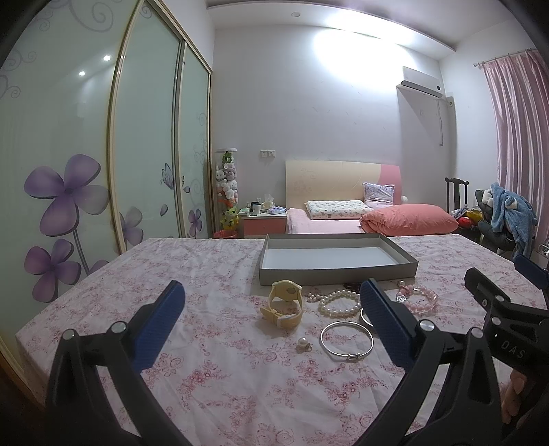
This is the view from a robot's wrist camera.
The spot at x=342, y=231 is how far from the camera in centimetres? Format: JSON
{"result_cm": 166}
Pick the farther one: the spot at x=240, y=383 or the spot at x=420, y=76. Format: JSON
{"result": "spot at x=420, y=76"}
Depth check: which is nearer the camera, the spot at x=352, y=307 or the spot at x=441, y=165? Format: JSON
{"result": "spot at x=352, y=307"}
how far away is the spot at x=300, y=144 from the camera in this shot
Use centimetres. Format: JSON
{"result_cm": 233}
What is the direct line distance between the spot at x=441, y=165 and the spot at x=265, y=128 in centimetres? Format: JSON
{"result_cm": 259}
Please tell me the depth of the spot at x=265, y=128 as seen from the camera. Use centimetres. Format: JSON
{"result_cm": 229}
